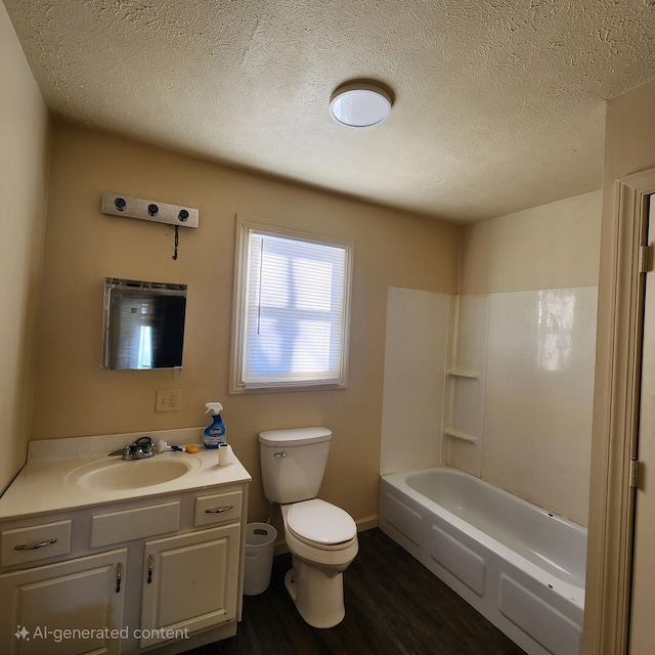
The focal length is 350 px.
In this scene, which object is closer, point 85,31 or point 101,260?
point 85,31

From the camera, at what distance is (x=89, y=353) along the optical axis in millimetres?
1767

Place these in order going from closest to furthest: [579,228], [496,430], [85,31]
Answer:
[85,31]
[579,228]
[496,430]

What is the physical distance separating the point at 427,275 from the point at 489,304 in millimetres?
527

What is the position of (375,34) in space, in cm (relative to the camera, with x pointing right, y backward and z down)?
(15, -111, -92)

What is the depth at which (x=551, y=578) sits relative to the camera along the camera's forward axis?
167cm

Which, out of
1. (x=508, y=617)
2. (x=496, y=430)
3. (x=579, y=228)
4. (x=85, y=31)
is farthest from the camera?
(x=496, y=430)

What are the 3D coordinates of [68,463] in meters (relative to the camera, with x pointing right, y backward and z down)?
(-1.22, -1.67, 0.64)

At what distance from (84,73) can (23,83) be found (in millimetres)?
206

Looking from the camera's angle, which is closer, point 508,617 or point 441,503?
point 508,617

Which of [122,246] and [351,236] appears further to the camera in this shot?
[351,236]

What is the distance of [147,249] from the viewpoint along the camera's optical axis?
189 centimetres

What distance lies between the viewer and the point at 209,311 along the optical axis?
2.05 meters

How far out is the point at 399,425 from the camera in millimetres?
2775

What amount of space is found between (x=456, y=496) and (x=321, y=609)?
148cm

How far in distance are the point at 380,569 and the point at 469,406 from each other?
1.35 m

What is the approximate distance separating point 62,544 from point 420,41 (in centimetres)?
212

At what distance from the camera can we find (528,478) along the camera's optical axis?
7.93 ft

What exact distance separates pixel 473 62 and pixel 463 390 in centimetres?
231

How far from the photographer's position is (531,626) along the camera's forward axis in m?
1.67

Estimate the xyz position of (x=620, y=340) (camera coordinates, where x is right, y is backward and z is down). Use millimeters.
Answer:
(1052, -1273, 46)

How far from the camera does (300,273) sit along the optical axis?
2348mm

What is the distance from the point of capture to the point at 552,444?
7.52 feet
